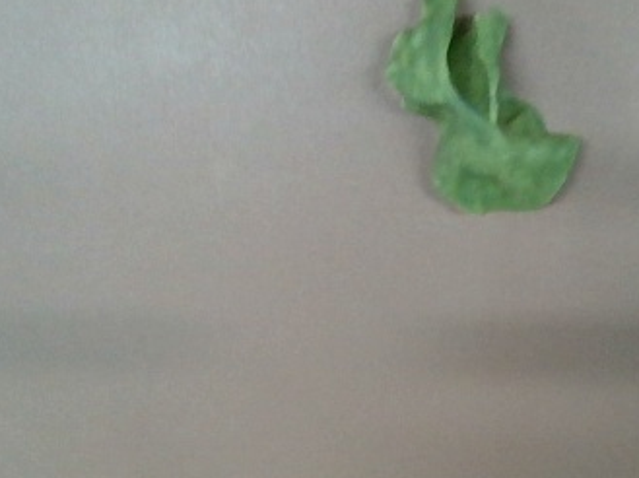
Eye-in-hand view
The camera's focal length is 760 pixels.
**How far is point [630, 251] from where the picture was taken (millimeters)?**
about 387 mm

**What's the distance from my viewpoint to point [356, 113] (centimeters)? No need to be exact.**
about 40 cm

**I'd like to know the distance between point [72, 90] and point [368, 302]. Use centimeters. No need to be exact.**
about 19 cm

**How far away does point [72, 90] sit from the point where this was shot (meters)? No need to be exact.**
about 0.42 m

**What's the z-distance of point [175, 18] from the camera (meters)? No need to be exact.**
about 0.40 m

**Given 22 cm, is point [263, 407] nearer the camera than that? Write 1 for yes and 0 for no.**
0

